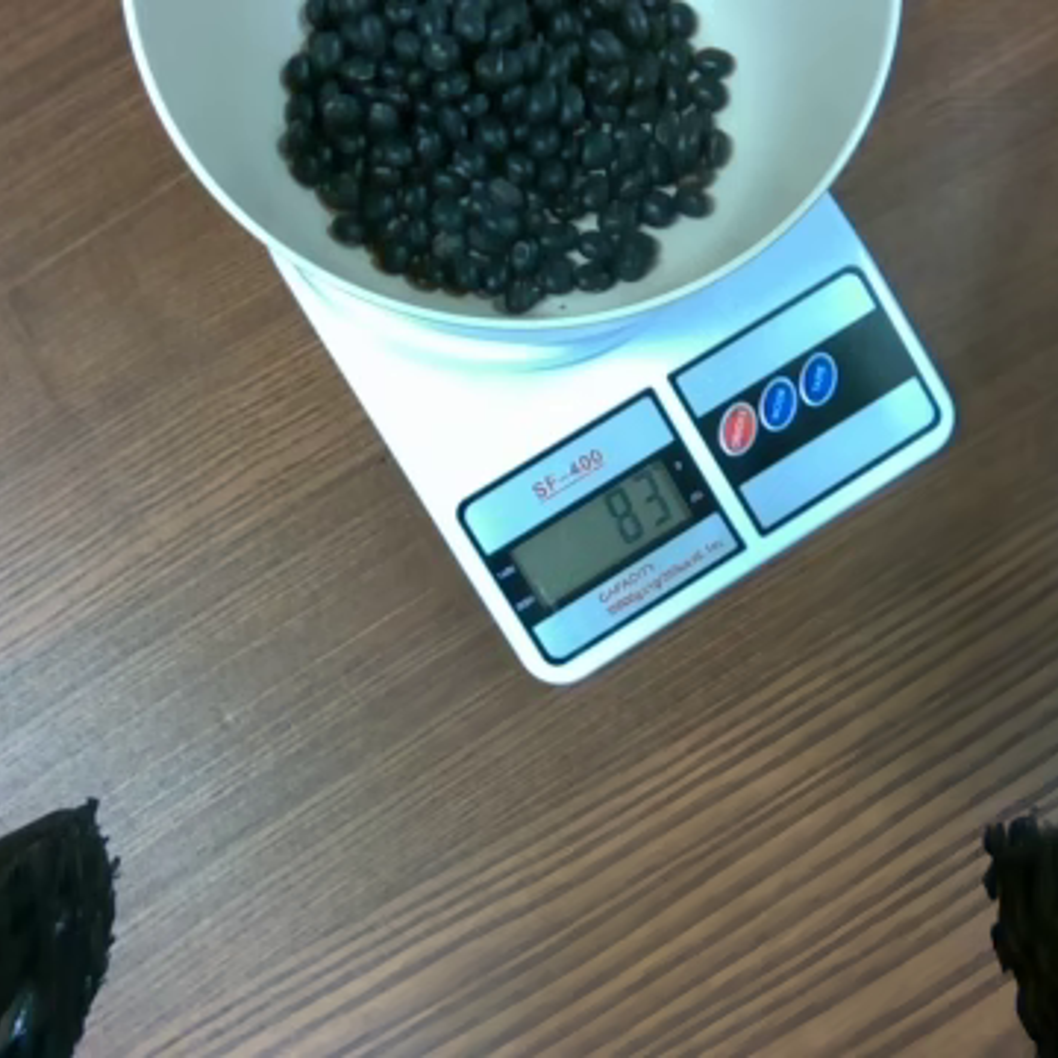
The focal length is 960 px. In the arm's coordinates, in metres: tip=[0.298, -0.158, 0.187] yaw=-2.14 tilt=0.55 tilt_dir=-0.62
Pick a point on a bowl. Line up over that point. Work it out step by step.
Bowl: at (827, 177)
Where the gripper would land: (553, 704)
Error right in the picture ≈ 0.057 m
Error up in the picture ≈ 0.119 m
Picture right, in the arm's axes = (cos(yaw), sin(yaw)) = (cos(-2.14), sin(-2.14)) = (-0.539, -0.842)
Picture up, in the arm's axes = (-sin(yaw), cos(yaw)) = (0.842, -0.539)
Move = error right × picture right + error up × picture up = 0.057 × (-0.539, -0.842) + 0.119 × (0.842, -0.539) = (0.069, -0.112) m
Target = tip + move = (0.298, -0.158) + (0.069, -0.112) = (0.367, -0.270) m
Length of the move = √(0.069² + (-0.112)²) = 0.132 m
Already lined up (within 0.02 m)? 0.132 ≥ 0.02, so no
